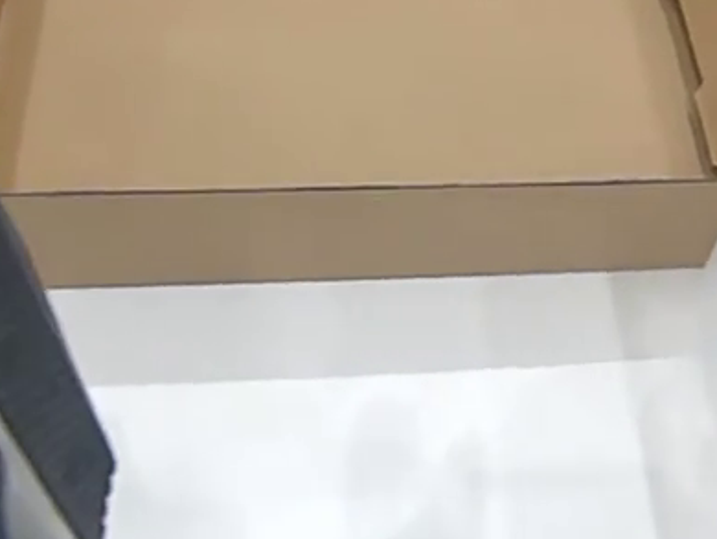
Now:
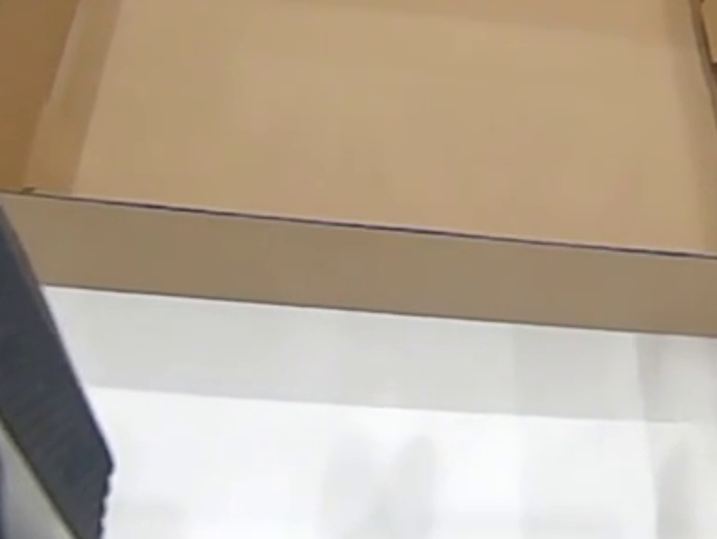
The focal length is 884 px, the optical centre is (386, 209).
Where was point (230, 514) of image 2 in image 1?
[202, 500]
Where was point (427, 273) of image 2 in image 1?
[377, 231]
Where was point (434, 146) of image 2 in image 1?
[384, 104]
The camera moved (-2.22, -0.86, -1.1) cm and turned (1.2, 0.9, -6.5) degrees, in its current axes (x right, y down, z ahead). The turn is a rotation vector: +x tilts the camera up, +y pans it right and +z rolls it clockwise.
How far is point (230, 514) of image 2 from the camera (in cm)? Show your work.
Match in image 1: (202, 500)
Lens distortion: small
With the camera's turn undone = (202, 500) rotated by (-1.2, -0.9, 6.5) degrees = (153, 498)
Shift in x = 153 − 230 = -77 px
Pixels from centre = 153 − 386 = -233 px
Depth = (focal length × move right − pixels from centre × move ahead) ÷ shift = (884 × (-2.22) − (-233) × (-1.1)) ÷ (-77) = (-1962.48 − 256.3) ÷ (-77) = -2218.78 ÷ (-77) = 28.8 cm
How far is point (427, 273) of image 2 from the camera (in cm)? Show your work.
Match in image 1: (377, 231)
Lens distortion: small
With the camera's turn undone = (377, 231) rotated by (-1.2, -0.9, 6.5) degrees = (360, 248)
Shift in x = 360 − 427 = -67 px
Pixels from centre = 360 − 386 = -26 px
Depth = (focal length × move right − pixels from centre × move ahead) ÷ shift = (884 × (-2.22) − (-26) × (-1.1)) ÷ (-67) = (-1962.48 − 28.6) ÷ (-67) = -1991.08 ÷ (-67) = 29.7 cm
